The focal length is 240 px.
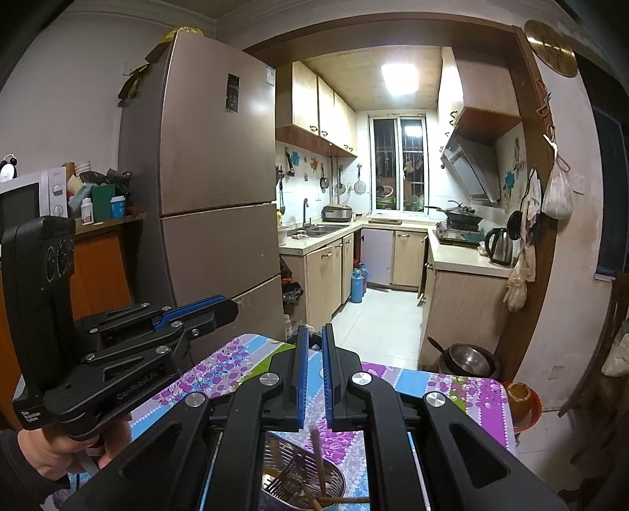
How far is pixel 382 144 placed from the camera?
286.0cm

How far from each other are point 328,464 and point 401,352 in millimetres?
1659

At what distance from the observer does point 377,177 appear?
9.979 ft

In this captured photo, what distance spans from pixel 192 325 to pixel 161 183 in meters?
0.654

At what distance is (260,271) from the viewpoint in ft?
3.397

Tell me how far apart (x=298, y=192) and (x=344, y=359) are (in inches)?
97.88

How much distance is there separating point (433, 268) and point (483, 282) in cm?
31.2

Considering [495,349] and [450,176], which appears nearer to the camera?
[495,349]

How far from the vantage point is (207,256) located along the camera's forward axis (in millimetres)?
781

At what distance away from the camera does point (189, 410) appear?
60 millimetres

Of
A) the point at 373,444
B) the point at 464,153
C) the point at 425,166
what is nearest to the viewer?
the point at 373,444

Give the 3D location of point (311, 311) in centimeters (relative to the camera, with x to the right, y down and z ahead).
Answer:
(-1.4, 31.2, 173.6)

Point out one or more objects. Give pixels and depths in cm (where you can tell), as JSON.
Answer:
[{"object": "steel pot", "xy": [469, 359], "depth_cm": 112.6}, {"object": "wooden chopstick", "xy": [318, 460]}, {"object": "slotted spatula", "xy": [289, 477]}, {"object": "tall fridge", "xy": [212, 176], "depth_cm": 74.0}, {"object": "orange bowl", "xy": [537, 410]}]

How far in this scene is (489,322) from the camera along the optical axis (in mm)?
1125

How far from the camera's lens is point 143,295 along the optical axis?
870 millimetres

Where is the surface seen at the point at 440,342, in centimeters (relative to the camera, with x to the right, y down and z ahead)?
(78.3, 46.4, 130.2)

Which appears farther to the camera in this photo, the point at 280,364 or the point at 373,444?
the point at 280,364

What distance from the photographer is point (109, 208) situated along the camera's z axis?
606 millimetres
